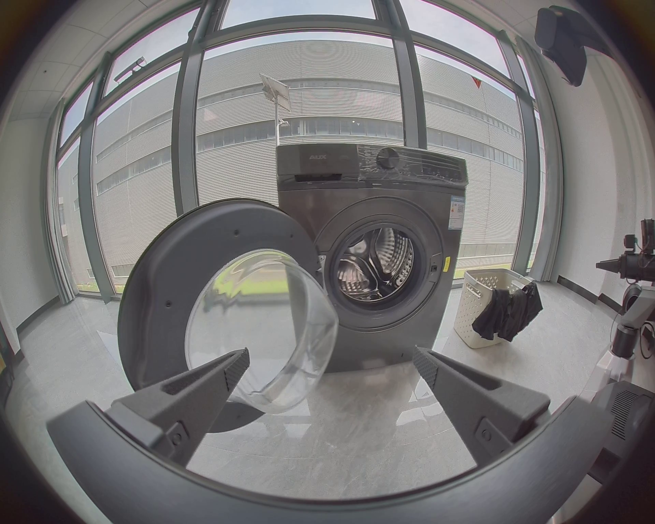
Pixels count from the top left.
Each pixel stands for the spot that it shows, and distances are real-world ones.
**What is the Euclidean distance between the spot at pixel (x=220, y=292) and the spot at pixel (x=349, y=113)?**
They're about 48.2 in apart.

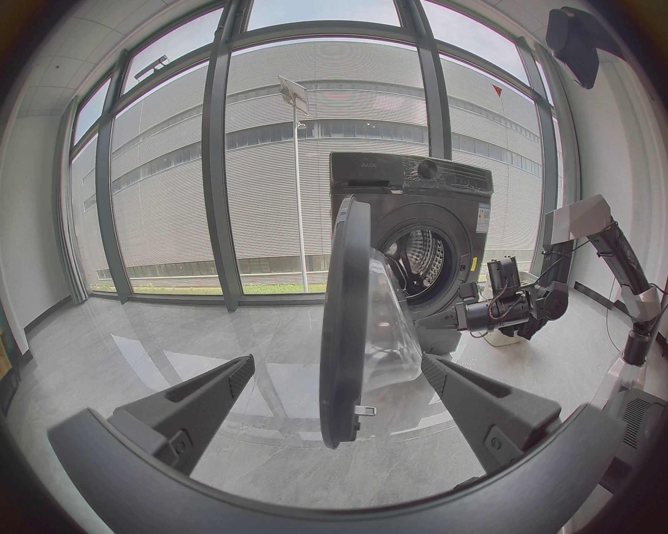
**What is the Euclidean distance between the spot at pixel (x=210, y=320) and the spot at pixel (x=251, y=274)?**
They're about 17.7 in apart.

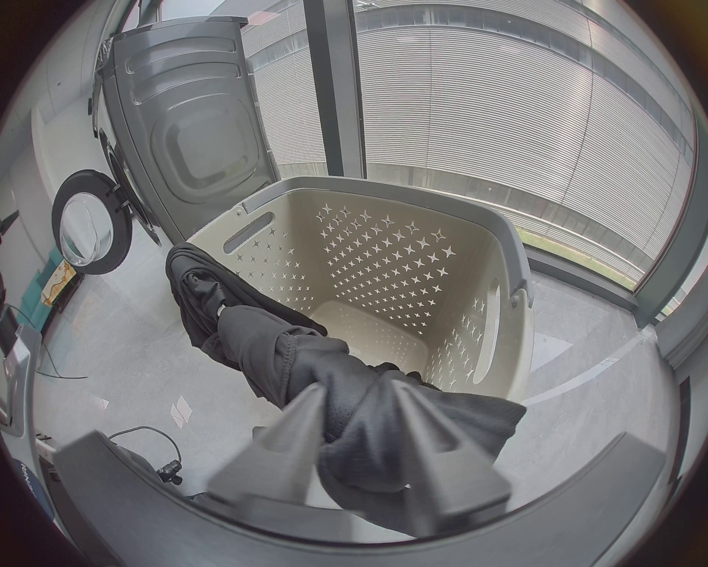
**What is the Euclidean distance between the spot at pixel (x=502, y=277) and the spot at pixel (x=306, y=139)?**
They're about 34.2 in apart.

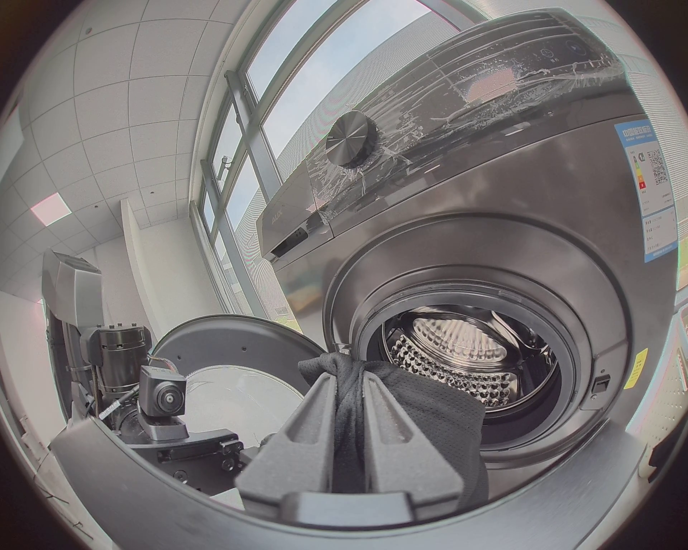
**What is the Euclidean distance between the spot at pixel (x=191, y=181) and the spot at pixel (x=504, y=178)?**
They're about 152.9 in apart.

